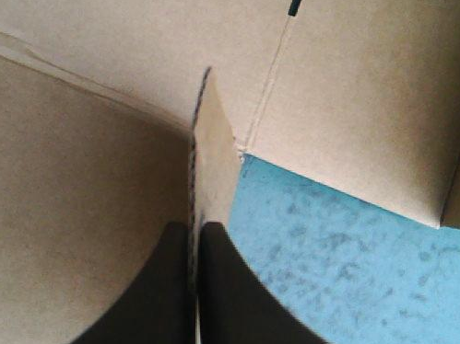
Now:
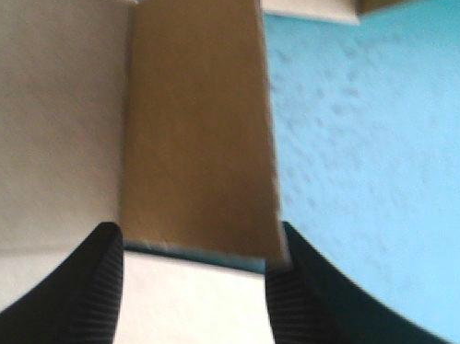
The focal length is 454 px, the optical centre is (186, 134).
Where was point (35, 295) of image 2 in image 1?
on the gripper
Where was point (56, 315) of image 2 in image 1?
on the gripper
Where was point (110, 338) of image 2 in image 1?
on the gripper
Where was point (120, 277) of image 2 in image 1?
on the gripper
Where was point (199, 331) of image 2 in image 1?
out of view
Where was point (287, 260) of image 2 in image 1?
on the gripper
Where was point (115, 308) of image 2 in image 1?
on the gripper
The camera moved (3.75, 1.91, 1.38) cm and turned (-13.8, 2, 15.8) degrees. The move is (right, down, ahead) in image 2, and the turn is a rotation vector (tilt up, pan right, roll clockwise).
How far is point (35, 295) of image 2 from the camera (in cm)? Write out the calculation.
In image 1: it moves with the camera, so can't triangulate
Depth by eye ≈ 8.3 cm
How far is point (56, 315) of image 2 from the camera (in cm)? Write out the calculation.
In image 1: it moves with the camera, so can't triangulate
Depth by eye ≈ 7.6 cm
